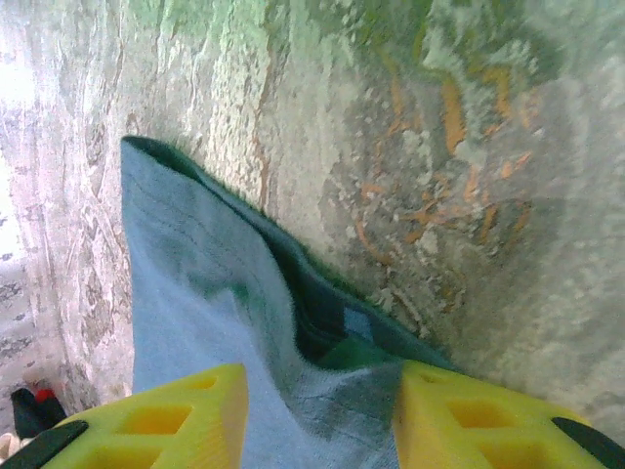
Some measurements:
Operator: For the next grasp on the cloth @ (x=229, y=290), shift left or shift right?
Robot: left
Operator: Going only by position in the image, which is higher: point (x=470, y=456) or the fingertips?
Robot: the fingertips
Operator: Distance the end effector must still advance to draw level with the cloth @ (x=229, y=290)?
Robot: roughly 1.7 in
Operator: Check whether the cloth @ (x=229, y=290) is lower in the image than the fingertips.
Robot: no
